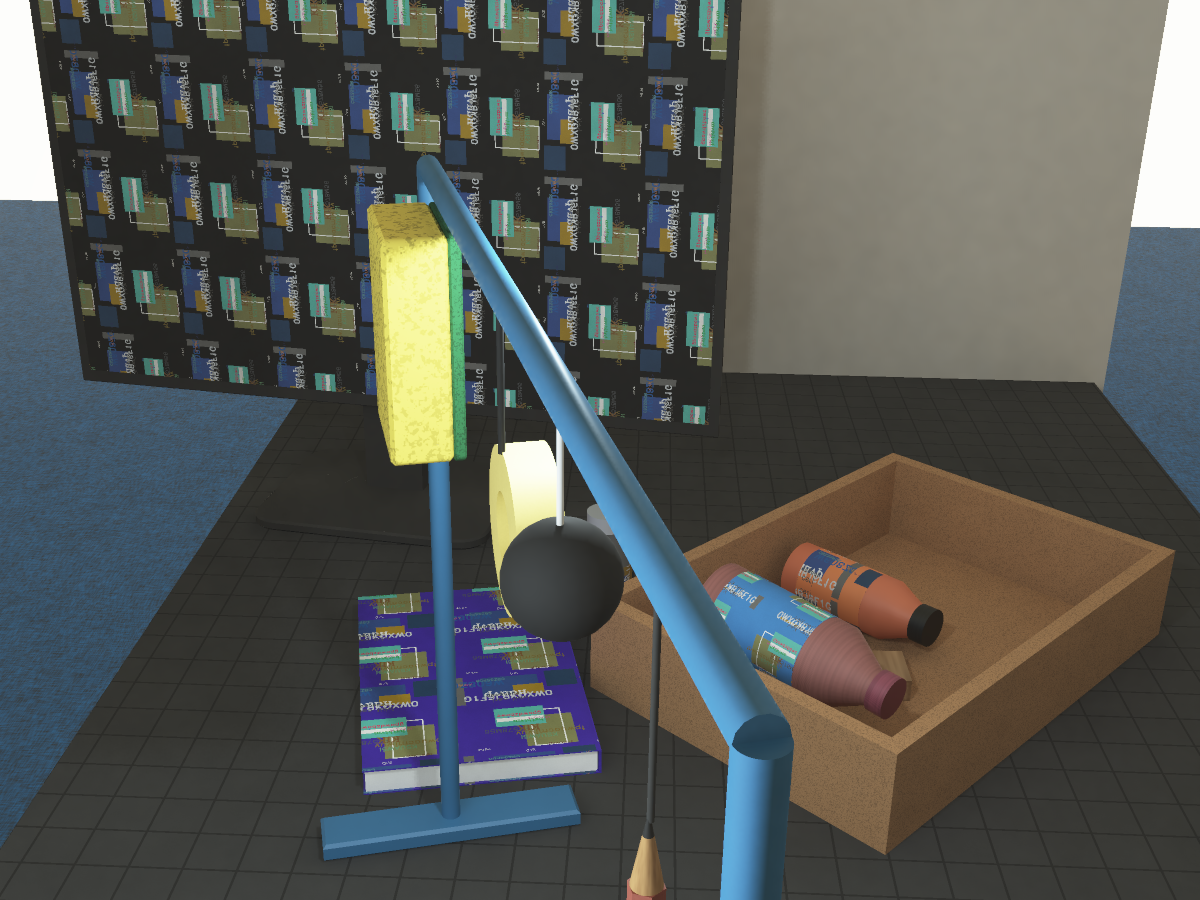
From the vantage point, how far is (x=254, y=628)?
3.592ft

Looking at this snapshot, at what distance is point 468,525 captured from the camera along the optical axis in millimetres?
1244

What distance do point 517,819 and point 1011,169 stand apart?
3.279 ft

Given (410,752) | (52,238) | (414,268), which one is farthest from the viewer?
(52,238)

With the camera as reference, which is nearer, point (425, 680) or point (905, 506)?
point (425, 680)

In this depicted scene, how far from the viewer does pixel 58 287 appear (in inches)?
177.94

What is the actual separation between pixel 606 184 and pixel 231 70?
1.096 feet

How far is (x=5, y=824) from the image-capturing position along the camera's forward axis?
6.746 feet

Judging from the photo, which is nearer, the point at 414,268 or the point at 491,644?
the point at 414,268

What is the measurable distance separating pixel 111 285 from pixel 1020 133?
0.96m

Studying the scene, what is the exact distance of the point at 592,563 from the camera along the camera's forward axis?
42.6 cm

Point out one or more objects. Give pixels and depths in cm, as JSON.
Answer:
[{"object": "book", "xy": [498, 696], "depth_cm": 97.9}, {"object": "bottle", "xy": [860, 595], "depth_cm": 107.2}]

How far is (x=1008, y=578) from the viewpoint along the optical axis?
1.18m

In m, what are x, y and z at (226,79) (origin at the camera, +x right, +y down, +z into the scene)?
(-0.317, -0.315, 1.178)

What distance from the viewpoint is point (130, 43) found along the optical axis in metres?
1.18

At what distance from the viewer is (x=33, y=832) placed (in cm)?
86.7

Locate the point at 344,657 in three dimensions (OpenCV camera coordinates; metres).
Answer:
(-0.195, 0.158, 1.058)

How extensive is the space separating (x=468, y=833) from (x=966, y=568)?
53.8cm
